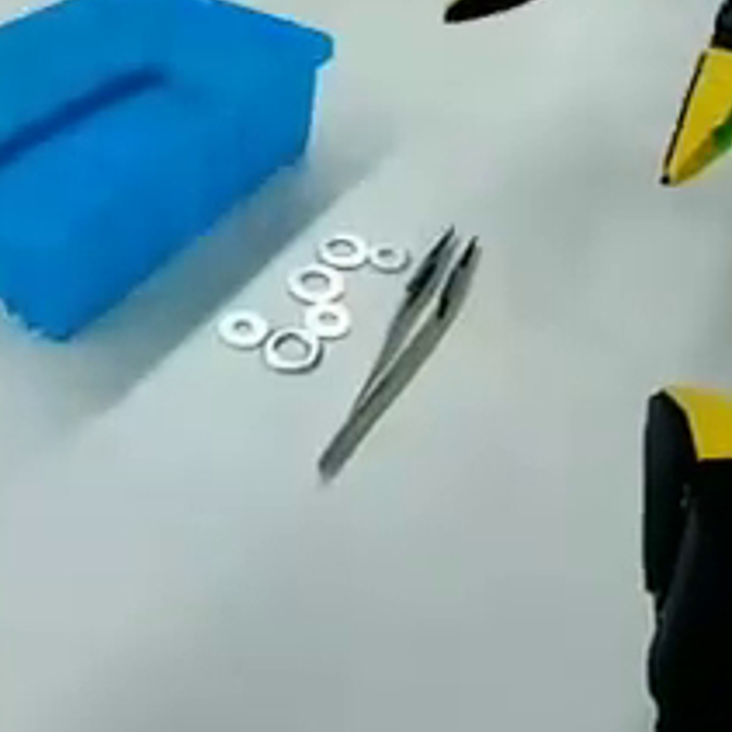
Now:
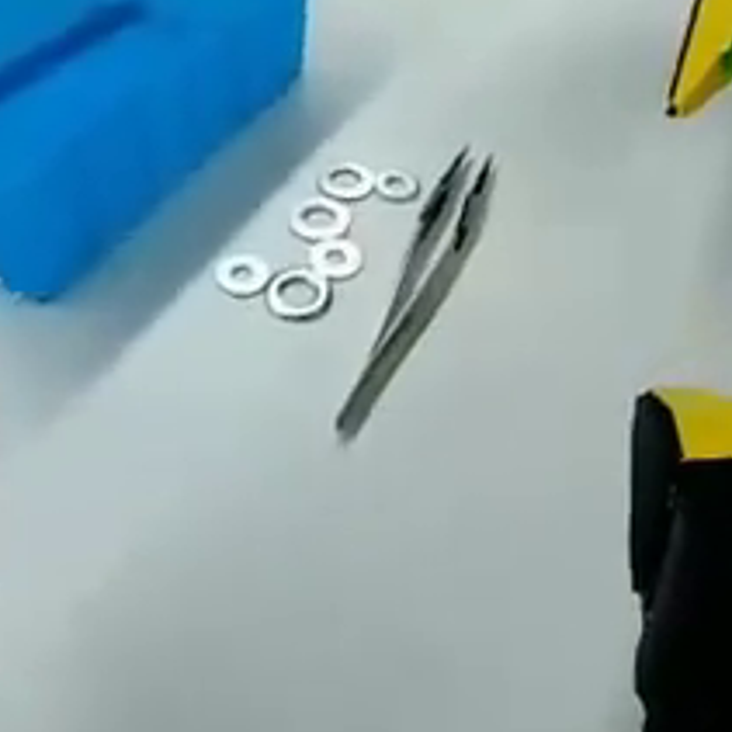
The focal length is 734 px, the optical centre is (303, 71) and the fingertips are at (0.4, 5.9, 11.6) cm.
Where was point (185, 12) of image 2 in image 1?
[203, 83]
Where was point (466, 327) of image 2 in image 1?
[448, 384]
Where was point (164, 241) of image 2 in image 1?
[173, 293]
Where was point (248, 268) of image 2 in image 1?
[247, 324]
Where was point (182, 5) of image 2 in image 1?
[200, 76]
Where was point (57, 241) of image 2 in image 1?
[75, 286]
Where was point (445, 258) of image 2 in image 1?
[429, 324]
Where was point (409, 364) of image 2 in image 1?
[389, 416]
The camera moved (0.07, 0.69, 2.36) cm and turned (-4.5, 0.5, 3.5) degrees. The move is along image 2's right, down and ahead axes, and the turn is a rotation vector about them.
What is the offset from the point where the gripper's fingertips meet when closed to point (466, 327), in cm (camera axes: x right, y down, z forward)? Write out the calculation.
In image 1: (448, 384)
Lens distortion: too large to triangulate
Depth by eye ≈ 19.4 cm
Right of the camera ≈ 4.6 cm
Down from the camera ≈ 7.2 cm
Offset = (right, down, depth) - fingertips = (4.6, 7.2, 19.4) - (0.4, 5.9, 11.6) = (4.2, 1.3, 7.8) cm
If I closed now, would that point be between the fingertips? no
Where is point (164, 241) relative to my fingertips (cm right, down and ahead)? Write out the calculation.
In image 1: (173, 293)
Lens distortion: too large to triangulate
Depth by eye ≈ 22.2 cm
Right of the camera ≈ -4.3 cm
Down from the camera ≈ 5.3 cm
Offset = (right, down, depth) - fingertips = (-4.3, 5.3, 22.2) - (0.4, 5.9, 11.6) = (-4.7, -0.6, 10.6) cm
If I closed now, would that point be between the fingertips? no
